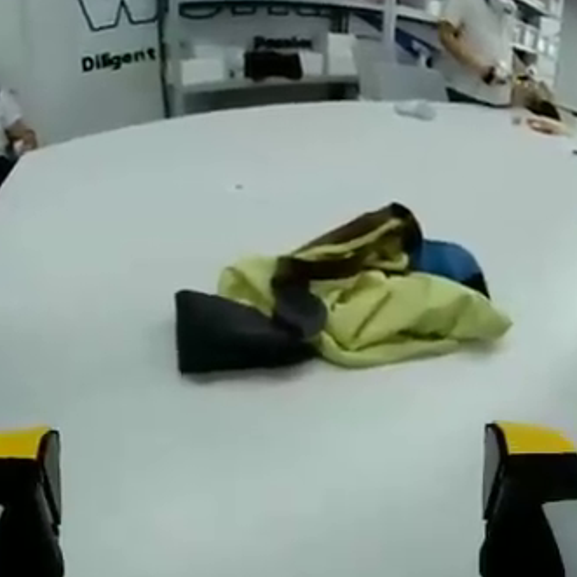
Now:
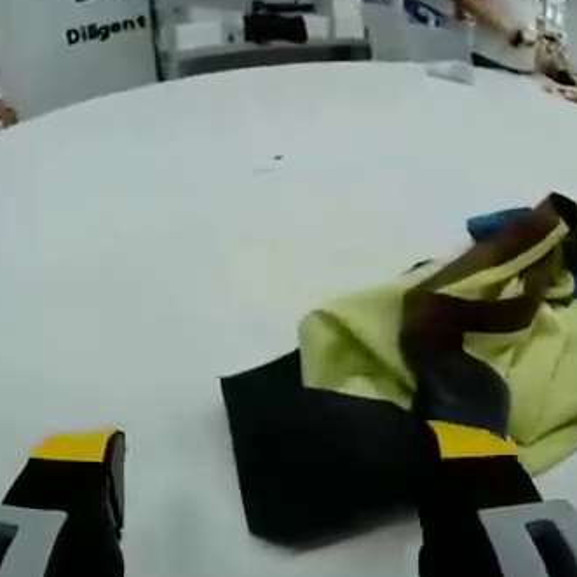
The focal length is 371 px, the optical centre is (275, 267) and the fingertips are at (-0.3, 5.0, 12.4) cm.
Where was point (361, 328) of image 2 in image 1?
[251, 276]
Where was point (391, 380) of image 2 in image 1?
[263, 303]
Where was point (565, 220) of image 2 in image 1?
[397, 219]
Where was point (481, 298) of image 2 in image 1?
[319, 260]
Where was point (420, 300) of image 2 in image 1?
[284, 261]
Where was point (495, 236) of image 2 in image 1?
[343, 228]
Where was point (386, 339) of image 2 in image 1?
[263, 281]
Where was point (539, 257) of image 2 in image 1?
[371, 240]
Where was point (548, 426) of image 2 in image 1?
[365, 341]
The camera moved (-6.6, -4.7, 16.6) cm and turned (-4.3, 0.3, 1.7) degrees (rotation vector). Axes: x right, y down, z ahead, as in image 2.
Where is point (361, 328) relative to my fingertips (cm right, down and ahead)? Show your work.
Match in image 1: (251, 276)
Lens distortion: small
With the camera's turn undone = (251, 276) rotated by (4.3, -0.3, -1.7) degrees = (249, 249)
Shift in x = 249 - 361 = -112 px
Pixels from centre = 249 - 275 = -26 px
Depth = (focal length * move right - pixels from centre * move ahead) / shift = (371 * (-6.6) - (-26) * 16.6) / (-112) = (-2448.6 - (-431.6)) / (-112) = -2017 / (-112) = 18.0 cm
Right of the camera ≈ 4.3 cm
Down from the camera ≈ 3.1 cm
From the fingertips = (right, down, depth) - fingertips = (4.3, 3.1, 18.0) - (-0.3, 5.0, 12.4) = (4.6, -1.9, 5.6) cm
Is that point where the fingertips would close? no
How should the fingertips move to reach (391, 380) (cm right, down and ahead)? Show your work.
Match in image 1: (263, 303)
Lens distortion: small
With the camera's turn undone = (263, 303) rotated by (4.3, -0.3, -1.7) degrees = (262, 275)
Shift in x = 262 - 391 = -129 px
Pixels from centre = 262 - 275 = -13 px
Depth = (focal length * move right - pixels from centre * move ahead) / shift = (371 * (-6.6) - (-13) * 16.6) / (-129) = (-2448.6 - (-215.8)) / (-129) = -2232.8 / (-129) = 17.3 cm
Right of the camera ≈ 5.8 cm
Down from the camera ≈ 5.7 cm
From the fingertips = (right, down, depth) - fingertips = (5.8, 5.7, 17.3) - (-0.3, 5.0, 12.4) = (6.1, 0.7, 4.9) cm
Is that point where the fingertips would close? no
